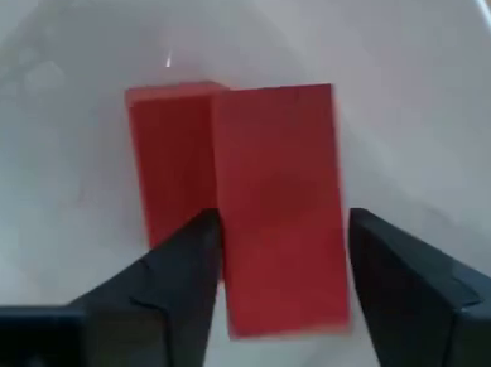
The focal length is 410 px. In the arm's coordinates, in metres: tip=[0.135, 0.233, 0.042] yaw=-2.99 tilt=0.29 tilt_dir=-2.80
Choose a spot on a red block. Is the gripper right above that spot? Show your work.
Red block: pixel (277, 198)
Where the gripper would land: (286, 223)
Offset right in the picture ≈ -0.007 m
Offset up in the picture ≈ 0.013 m
Picture right, in the arm's axes = (cos(yaw), sin(yaw)) = (cos(-2.99), sin(-2.99)) = (-0.989, -0.151)
Picture up, in the arm's axes = (-sin(yaw), cos(yaw)) = (0.151, -0.989)
Move = offset right · picture right + offset up · picture up = -0.007 · (-0.989, -0.151) + 0.013 · (0.151, -0.989) = (0.009, -0.012) m
New position = tip + move = (0.135, 0.233) + (0.009, -0.012) = (0.144, 0.221) m
Length of the move = √(0.009² + (-0.012)²) = 0.015 m
Lined up (within 0.02 m)? 0.015 < 0.02, so yes
